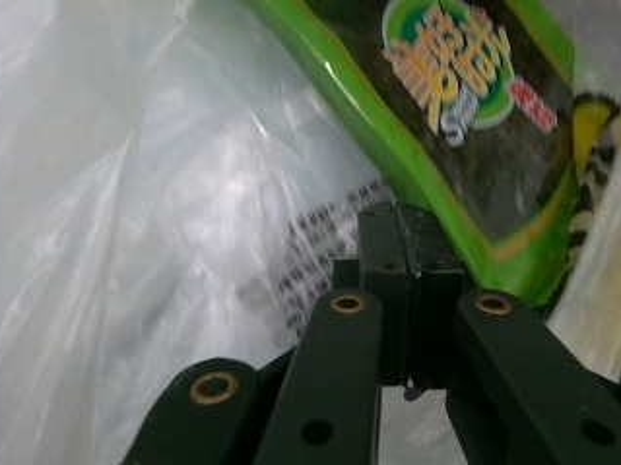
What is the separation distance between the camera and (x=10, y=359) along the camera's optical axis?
0.295 ft

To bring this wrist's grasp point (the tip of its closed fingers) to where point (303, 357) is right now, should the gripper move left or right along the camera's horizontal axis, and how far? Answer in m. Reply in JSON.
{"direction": "left", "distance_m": 0.022}

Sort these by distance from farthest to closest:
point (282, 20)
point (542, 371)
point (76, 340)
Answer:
point (282, 20) → point (76, 340) → point (542, 371)

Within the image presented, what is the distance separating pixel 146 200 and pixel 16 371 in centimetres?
4.6

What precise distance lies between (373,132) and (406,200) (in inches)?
0.85

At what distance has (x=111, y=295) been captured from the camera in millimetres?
103

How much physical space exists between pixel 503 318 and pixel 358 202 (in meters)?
0.052

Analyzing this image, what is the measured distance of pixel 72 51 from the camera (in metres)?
0.115

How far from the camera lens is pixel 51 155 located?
0.345ft

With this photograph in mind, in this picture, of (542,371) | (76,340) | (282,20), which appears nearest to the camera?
(542,371)

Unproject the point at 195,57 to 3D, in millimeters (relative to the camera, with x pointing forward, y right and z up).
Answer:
(126, -33, 51)

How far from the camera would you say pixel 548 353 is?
2.25 inches

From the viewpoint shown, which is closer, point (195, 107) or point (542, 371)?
point (542, 371)

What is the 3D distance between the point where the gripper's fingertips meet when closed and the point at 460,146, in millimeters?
42

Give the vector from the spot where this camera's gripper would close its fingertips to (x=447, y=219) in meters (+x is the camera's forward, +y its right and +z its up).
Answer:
(0.003, 0.017, 0.006)

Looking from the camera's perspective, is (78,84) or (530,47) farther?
(530,47)

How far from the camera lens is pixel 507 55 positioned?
0.450ft

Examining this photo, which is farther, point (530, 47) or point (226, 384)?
point (530, 47)

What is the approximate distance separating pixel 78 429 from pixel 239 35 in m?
0.110

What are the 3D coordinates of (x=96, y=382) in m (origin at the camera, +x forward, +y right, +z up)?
(0.096, -0.046, -0.033)

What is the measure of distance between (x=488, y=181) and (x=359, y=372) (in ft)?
0.301

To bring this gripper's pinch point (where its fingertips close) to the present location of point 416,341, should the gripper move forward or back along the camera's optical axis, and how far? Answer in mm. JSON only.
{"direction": "back", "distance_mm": 29}

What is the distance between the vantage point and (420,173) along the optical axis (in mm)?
112

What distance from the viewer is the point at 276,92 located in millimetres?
129

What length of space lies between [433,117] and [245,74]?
5.8 centimetres

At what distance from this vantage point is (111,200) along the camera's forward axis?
0.108m

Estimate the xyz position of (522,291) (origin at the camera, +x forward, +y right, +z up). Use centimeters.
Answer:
(11.1, 5.9, -1.6)
